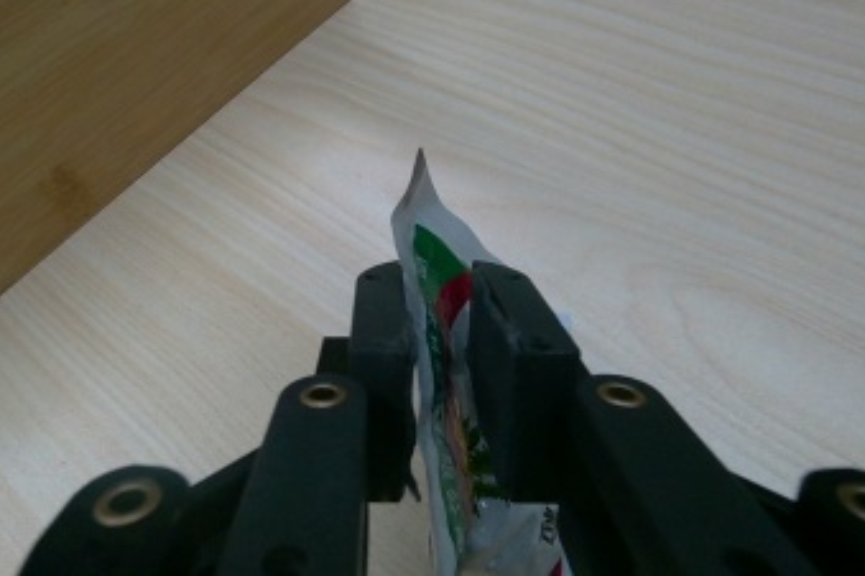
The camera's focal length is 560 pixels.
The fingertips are 4.4 cm off the tabletop.
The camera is 14.3 cm above the tabletop.
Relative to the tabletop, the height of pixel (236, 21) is 2.6 cm.
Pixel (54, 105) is 4.0 cm above the tabletop.
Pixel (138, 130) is 1.5 cm above the tabletop.
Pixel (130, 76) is 3.3 cm above the tabletop.
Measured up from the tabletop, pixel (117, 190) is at 0.0 cm.
